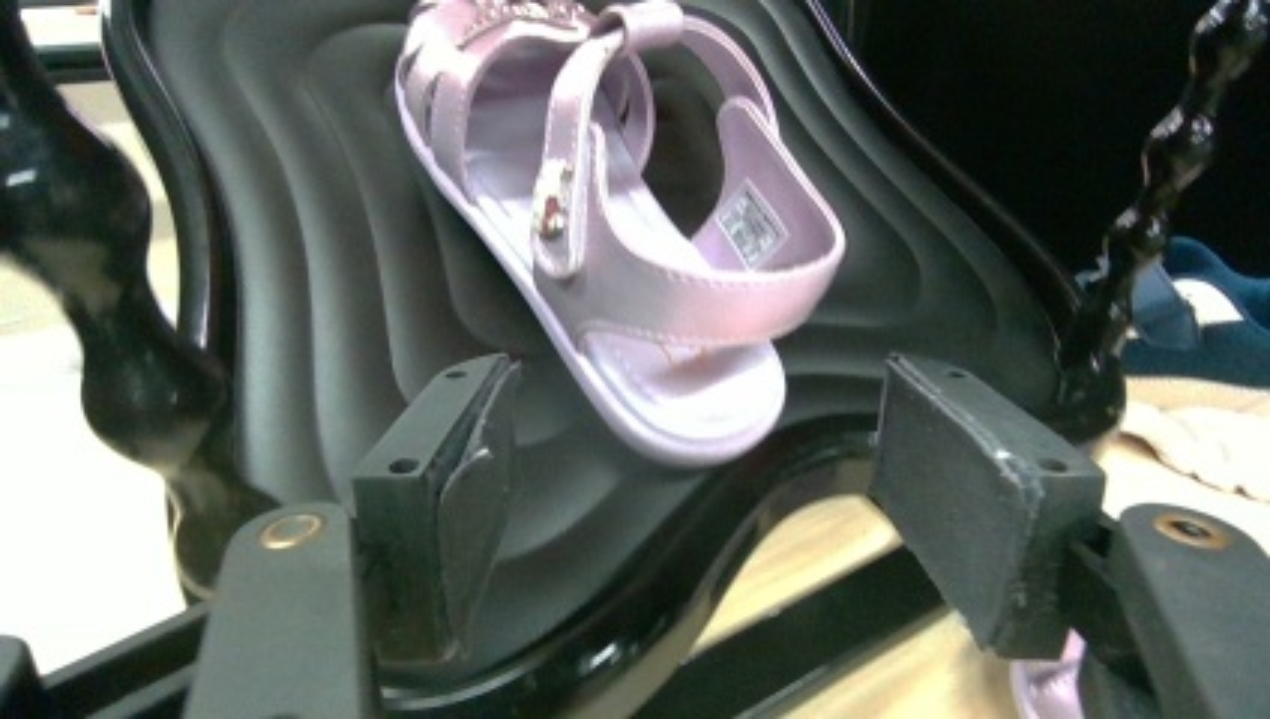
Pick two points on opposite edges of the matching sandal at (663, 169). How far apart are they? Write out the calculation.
True size: about 8.0 cm
Edges: (513, 276), (767, 96)
Size in the image = sqrt((767 - 513)^2 + (276 - 96)^2) = 311 px
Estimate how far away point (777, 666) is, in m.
0.22
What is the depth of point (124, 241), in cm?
7.3
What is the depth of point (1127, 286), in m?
0.20
